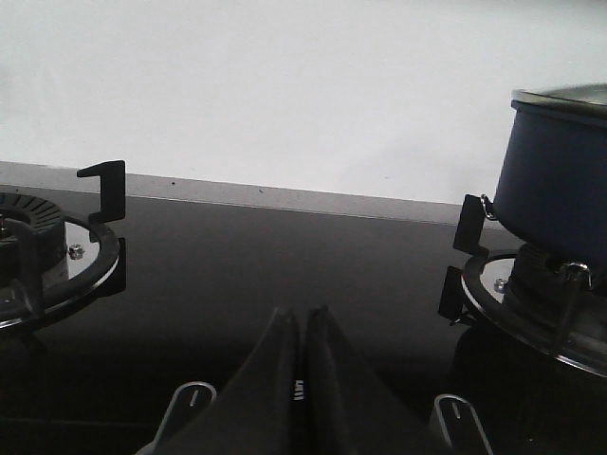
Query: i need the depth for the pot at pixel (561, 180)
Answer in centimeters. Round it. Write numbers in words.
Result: twenty-eight centimetres
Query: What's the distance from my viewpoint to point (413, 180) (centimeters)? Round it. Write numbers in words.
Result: fifty-nine centimetres
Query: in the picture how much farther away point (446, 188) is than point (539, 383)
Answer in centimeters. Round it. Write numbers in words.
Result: thirty-three centimetres
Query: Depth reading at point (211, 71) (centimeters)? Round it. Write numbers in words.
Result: fifty-three centimetres
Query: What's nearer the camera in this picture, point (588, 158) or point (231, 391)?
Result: point (231, 391)
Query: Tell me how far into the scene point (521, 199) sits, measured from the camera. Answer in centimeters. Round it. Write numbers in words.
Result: thirty-one centimetres
